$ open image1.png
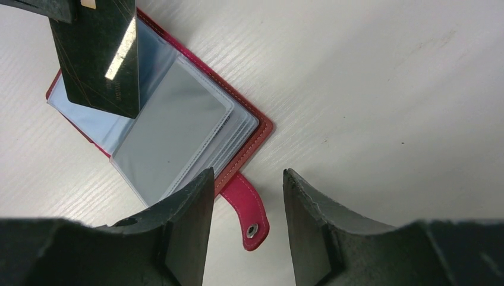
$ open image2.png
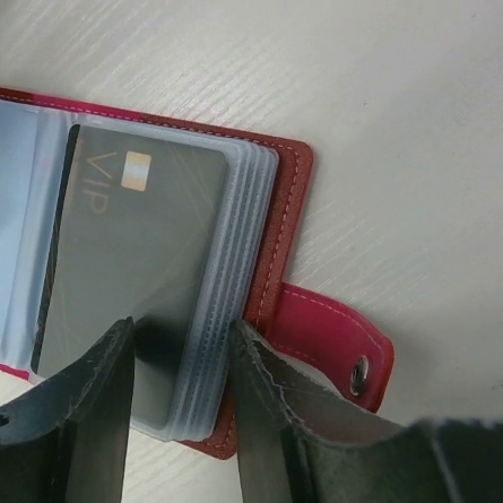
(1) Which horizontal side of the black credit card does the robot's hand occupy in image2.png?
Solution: right
